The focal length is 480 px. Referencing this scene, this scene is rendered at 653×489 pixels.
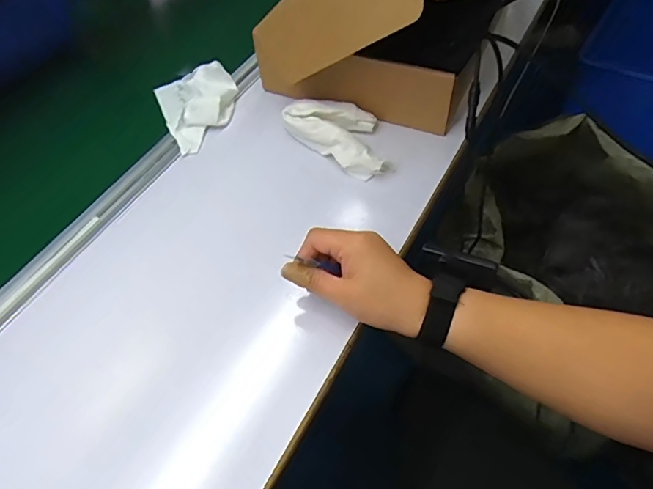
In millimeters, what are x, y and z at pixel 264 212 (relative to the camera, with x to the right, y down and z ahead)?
(-92, -47, 714)

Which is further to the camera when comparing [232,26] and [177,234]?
[232,26]

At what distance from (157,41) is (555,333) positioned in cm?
90.7

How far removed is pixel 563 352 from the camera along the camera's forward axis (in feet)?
1.186

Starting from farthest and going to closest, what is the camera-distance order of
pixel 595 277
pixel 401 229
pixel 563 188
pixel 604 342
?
pixel 563 188
pixel 595 277
pixel 401 229
pixel 604 342

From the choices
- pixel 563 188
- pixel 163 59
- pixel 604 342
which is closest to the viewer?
pixel 604 342

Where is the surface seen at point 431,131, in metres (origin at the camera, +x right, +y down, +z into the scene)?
(0.127, -0.137, 0.580)

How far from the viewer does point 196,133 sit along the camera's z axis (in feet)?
1.948

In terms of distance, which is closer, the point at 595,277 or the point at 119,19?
the point at 595,277

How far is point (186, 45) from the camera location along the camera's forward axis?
3.228ft

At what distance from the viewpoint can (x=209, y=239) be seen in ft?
2.374

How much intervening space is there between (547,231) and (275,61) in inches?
21.26

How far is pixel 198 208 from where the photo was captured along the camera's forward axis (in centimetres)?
71.4

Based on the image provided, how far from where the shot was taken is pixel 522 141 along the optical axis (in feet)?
2.729

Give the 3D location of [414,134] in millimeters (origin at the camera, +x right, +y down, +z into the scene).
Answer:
(107, -134, 582)

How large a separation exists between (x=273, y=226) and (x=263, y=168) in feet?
0.289

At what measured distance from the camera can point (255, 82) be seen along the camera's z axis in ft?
2.094

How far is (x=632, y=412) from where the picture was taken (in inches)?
13.56

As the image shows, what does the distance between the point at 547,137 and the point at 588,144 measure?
8.2cm

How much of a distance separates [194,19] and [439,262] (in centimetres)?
79.9

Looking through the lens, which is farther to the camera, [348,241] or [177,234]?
[177,234]

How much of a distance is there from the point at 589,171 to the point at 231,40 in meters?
0.756

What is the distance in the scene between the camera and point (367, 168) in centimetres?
53.1
